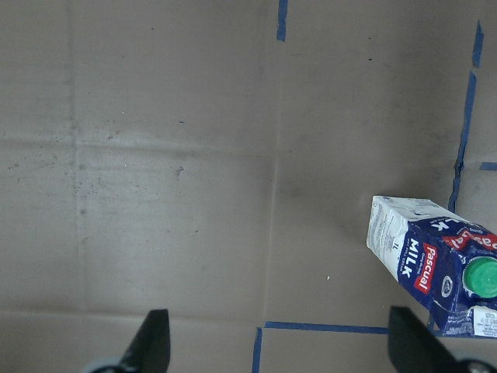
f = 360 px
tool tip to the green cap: 21 centimeters
